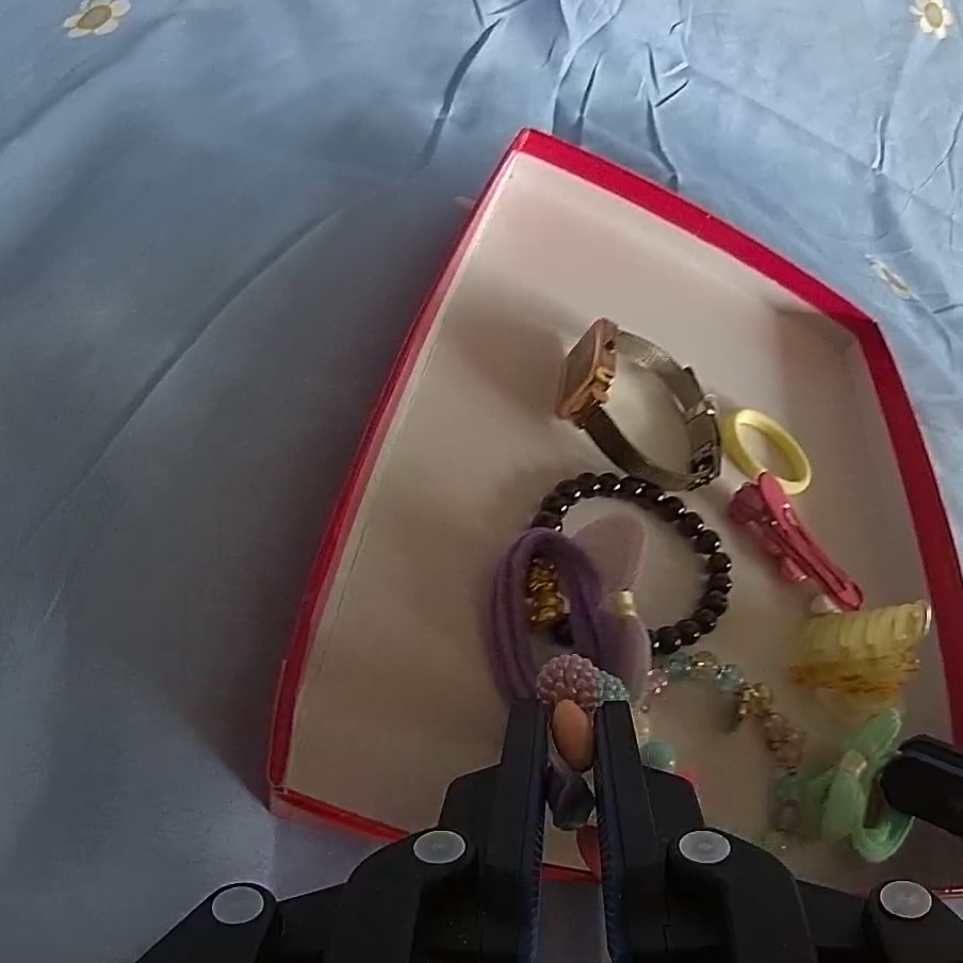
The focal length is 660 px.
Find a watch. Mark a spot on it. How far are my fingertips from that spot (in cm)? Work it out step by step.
Where the fingertips would meet: pixel (564, 723), depth ~ 13.1 cm
Watch: pixel (587, 374), depth ~ 19.5 cm
Forward = object depth - fingertip depth = 19.5 - 13.1 = 6.4 cm
Right of the fingertips ~ 0.7 cm
Down from the fingertips ~ -8.9 cm
Total distance = sqrt(forward**2 + right**2 + down**2) = sqrt(6.4**2 + 0.7**2 + (-8.9)**2) = 11.0 cm
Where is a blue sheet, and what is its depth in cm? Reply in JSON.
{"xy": [84, 293], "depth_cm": 16.0}
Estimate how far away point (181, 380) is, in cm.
15.1
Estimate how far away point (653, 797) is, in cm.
9.2
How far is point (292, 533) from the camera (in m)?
0.146
